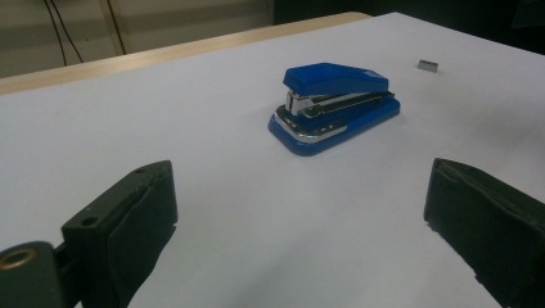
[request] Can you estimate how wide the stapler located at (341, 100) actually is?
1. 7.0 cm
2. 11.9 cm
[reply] 1
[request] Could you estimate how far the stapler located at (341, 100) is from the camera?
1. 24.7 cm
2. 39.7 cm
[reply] 1
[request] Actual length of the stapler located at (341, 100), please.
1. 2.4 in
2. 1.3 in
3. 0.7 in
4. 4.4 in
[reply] 4
